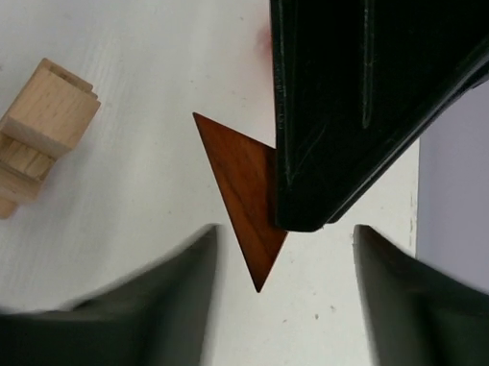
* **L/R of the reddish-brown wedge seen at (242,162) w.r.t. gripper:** Left.
